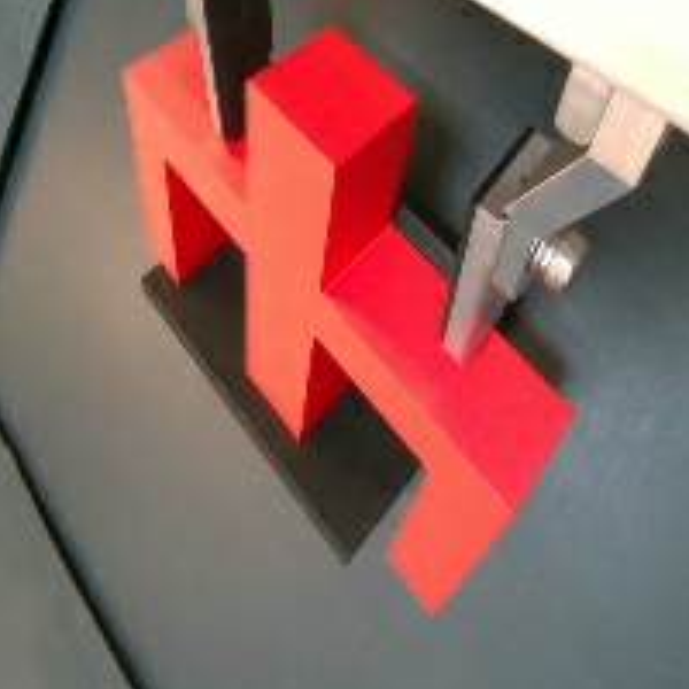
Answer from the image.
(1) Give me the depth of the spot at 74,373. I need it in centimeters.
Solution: Close to 29.4 cm.
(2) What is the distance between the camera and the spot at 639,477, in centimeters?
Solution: About 17.9 cm.
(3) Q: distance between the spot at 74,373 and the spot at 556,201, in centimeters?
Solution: ~27.3 cm
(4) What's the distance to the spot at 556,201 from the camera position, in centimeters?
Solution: About 10.3 cm from the camera.
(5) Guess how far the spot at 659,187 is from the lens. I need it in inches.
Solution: Somewhere near 6.8 in.
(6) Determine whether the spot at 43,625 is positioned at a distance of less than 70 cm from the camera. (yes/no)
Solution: yes
